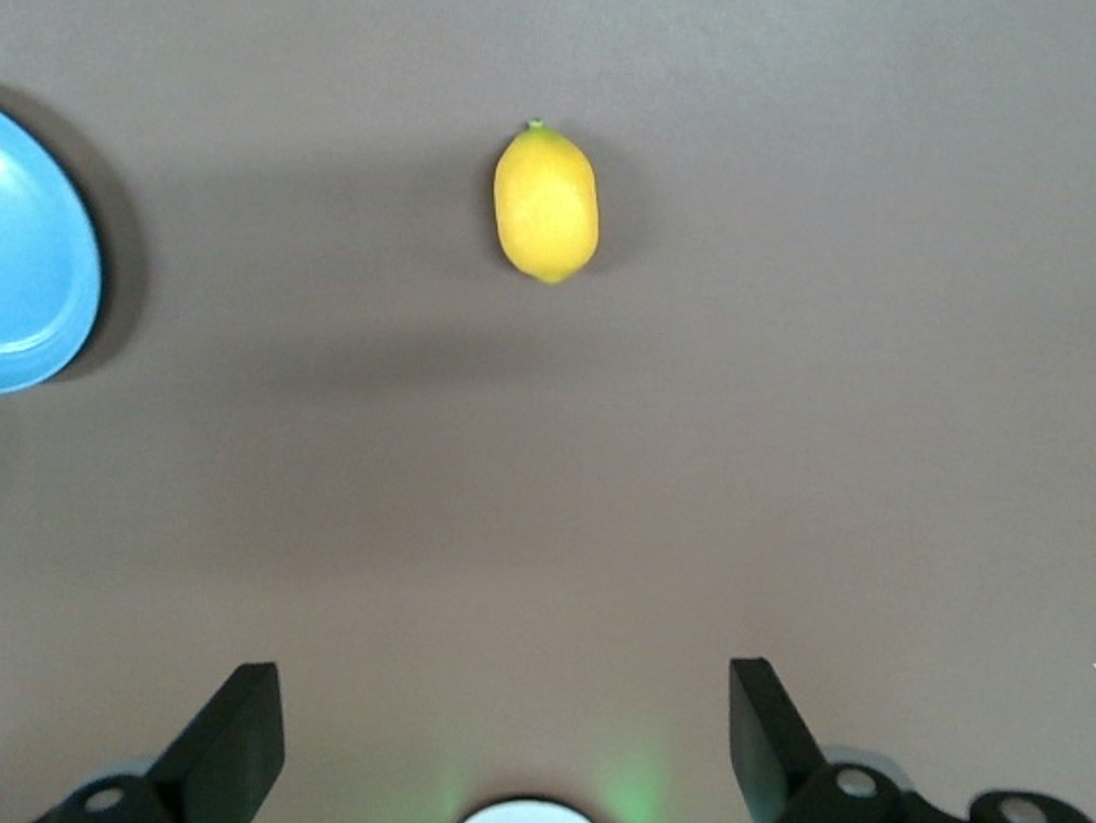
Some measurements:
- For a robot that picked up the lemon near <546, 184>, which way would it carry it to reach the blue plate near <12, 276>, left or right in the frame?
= left
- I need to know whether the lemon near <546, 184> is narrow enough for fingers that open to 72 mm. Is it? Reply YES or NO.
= YES
